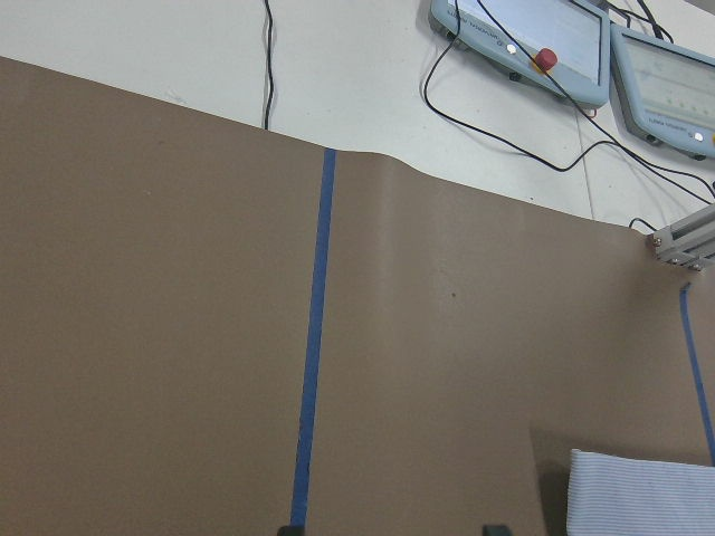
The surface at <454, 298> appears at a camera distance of forty-four centimetres.
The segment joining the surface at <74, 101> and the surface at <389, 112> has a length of thirty-seven centimetres.
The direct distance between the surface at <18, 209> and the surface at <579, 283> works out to forty-seven centimetres.
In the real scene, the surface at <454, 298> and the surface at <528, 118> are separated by forty-one centimetres, point to point.
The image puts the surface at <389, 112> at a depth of sixty-four centimetres.
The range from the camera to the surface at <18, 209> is thirty-four centimetres.
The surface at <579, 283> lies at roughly fifty centimetres from the camera.
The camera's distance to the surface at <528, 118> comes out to seventy-three centimetres.
